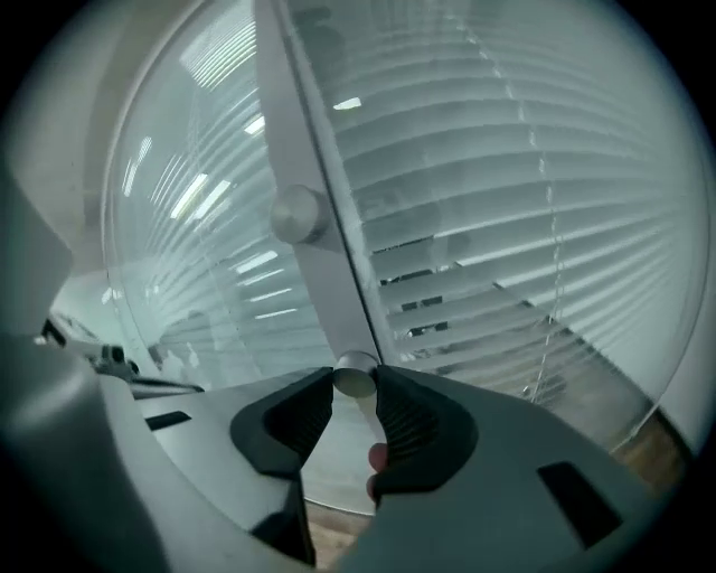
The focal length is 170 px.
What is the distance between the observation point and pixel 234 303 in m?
0.190

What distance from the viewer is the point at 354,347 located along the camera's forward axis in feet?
0.350

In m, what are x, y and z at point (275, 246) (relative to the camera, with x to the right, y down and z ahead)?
(-0.078, -0.035, 0.152)

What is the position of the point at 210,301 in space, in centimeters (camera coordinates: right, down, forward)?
(-21.5, 2.7, 20.4)

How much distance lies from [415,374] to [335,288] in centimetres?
6.7

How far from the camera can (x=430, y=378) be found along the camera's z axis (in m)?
0.072

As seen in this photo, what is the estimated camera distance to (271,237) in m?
0.151

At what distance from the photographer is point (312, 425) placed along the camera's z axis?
77 mm

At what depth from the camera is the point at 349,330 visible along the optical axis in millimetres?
105

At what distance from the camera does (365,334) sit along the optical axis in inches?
4.10

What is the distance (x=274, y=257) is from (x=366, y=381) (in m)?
0.135

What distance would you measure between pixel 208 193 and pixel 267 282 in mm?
152

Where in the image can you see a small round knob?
(298, 212)

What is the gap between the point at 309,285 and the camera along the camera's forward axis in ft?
0.342
